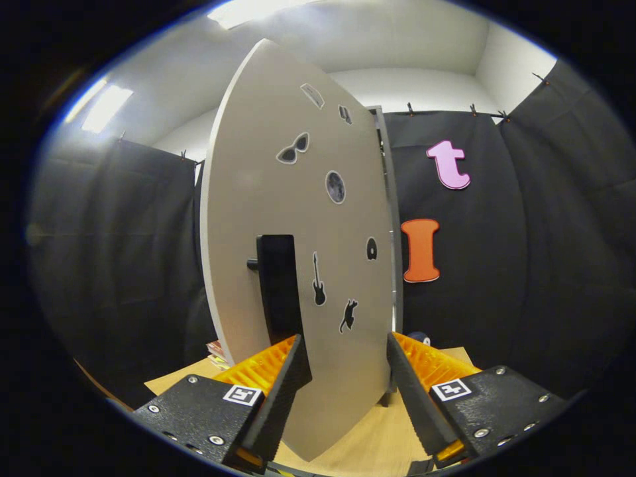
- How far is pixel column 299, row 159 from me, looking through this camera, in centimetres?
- ~20 centimetres.
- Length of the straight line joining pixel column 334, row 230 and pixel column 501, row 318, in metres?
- ~0.94 metres.
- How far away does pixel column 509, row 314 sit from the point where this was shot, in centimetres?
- ~61 centimetres.
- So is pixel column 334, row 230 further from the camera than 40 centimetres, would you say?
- No.
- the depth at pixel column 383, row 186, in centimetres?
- ~39 centimetres.
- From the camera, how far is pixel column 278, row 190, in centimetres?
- ~17 centimetres.
